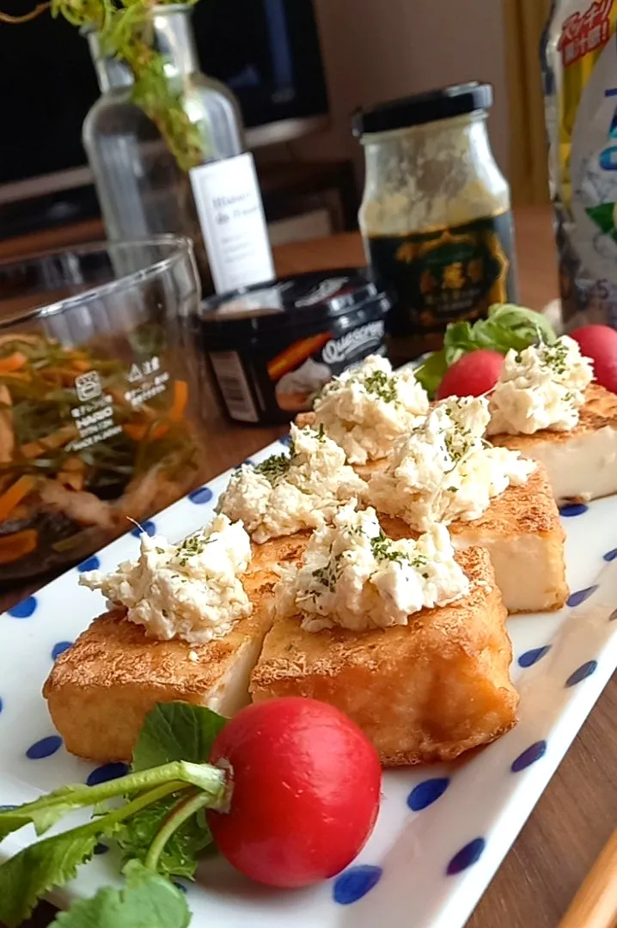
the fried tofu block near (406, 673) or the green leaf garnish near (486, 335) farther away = The green leaf garnish.
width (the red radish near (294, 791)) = 27 millimeters.
